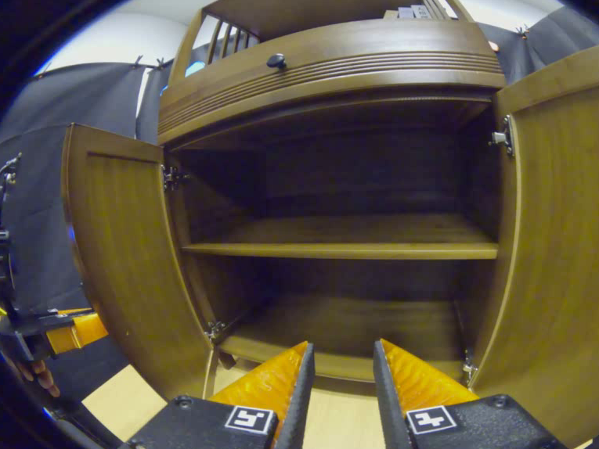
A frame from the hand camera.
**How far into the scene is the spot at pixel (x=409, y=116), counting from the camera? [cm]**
Roughly 34.5cm.

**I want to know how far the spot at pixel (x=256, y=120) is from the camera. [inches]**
13.1in, roughly.

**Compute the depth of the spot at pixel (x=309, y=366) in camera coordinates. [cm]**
Somewhere near 11.7cm.

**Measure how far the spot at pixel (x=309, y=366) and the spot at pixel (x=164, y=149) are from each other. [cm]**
Around 46.9cm, point to point.

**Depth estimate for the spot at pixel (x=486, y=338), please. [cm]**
Depth: 24.4cm.

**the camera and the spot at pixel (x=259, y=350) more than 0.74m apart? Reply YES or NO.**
NO

